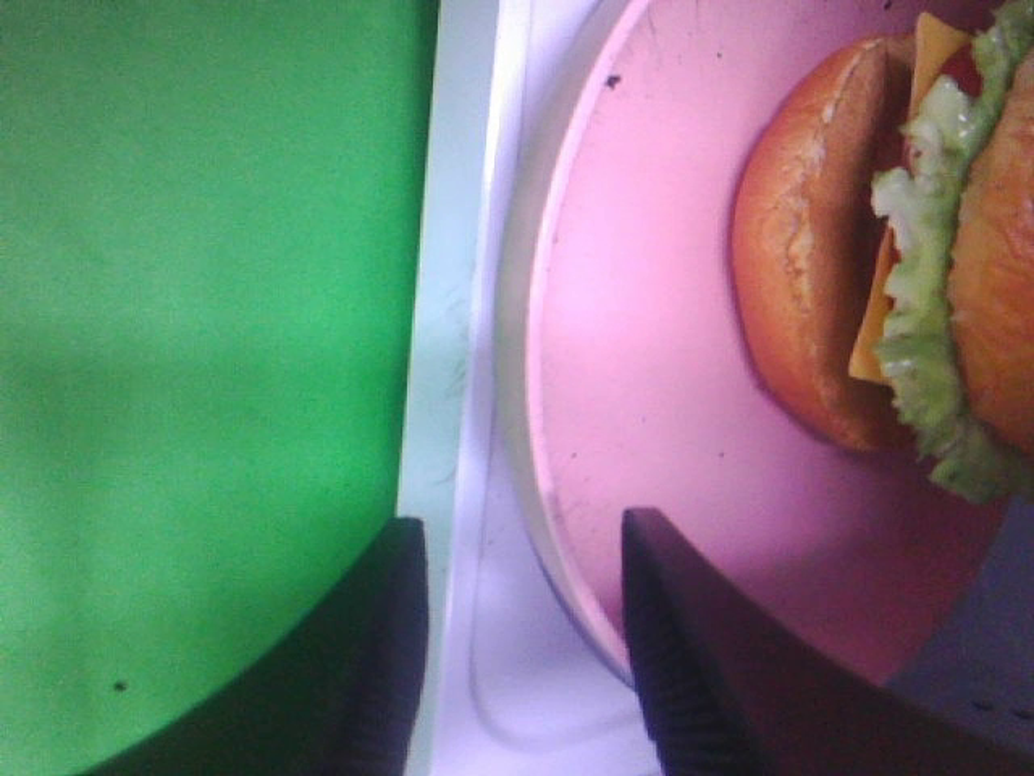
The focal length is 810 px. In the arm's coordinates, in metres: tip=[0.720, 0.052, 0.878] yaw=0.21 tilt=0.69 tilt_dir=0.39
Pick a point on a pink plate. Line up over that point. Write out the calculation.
Pink plate: pixel (634, 404)
Where the gripper would land: (249, 433)
Gap right in the image ~ 0.072 m
Gap up in the image ~ 0.007 m
Image right, in the arm's axes = (cos(yaw), sin(yaw)) = (cos(0.21), sin(0.21)) = (0.978, 0.208)
Image up, in the arm's axes = (-sin(yaw), cos(yaw)) = (-0.208, 0.978)
Move = gap right * image right + gap up * image up = 0.072 * (0.978, 0.208) + 0.007 * (-0.208, 0.978) = (0.069, 0.022) m
Target = tip + move = (0.720, 0.052) + (0.069, 0.022) = (0.789, 0.074) m
Length of the move = sqrt(0.069**2 + 0.022**2) = 0.072 m
Already lined up (within 0.02 m)? 0.072 >= 0.02, so no
